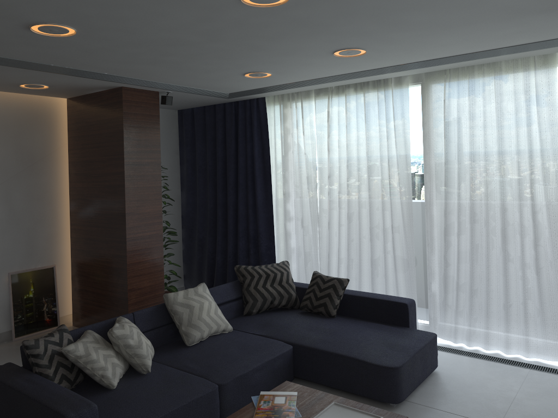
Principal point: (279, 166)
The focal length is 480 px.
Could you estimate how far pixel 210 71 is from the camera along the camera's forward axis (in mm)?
4187

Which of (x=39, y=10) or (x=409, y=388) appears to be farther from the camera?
(x=409, y=388)

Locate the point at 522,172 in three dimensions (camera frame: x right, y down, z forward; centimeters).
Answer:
(207, 6, 410)

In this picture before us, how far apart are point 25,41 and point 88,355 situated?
2.05 m

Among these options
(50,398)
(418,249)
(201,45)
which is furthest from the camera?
(418,249)

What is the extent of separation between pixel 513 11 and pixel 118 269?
4.10 m

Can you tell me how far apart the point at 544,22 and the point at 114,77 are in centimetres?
341

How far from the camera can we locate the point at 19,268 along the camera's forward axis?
16.6 ft

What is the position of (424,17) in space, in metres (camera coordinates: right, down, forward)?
(0.86, -0.89, 2.86)

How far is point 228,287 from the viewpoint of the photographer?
458 cm

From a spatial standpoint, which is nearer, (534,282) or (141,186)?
(534,282)

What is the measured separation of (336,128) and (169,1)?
3.10m

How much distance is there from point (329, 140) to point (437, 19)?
2441 millimetres

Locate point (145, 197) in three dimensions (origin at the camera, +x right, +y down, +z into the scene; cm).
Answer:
(-138, 33, 496)

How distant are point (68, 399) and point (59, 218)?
3.30 metres

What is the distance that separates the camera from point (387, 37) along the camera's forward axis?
3291mm

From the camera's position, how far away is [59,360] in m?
2.98

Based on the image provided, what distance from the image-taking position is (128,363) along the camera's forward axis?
3.29 meters

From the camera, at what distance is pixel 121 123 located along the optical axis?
4.79 metres

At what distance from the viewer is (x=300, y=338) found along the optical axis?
386 centimetres

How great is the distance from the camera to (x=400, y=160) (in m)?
4.81

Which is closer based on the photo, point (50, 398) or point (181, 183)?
point (50, 398)

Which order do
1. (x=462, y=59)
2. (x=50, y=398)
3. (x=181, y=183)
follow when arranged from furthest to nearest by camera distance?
(x=181, y=183) → (x=462, y=59) → (x=50, y=398)
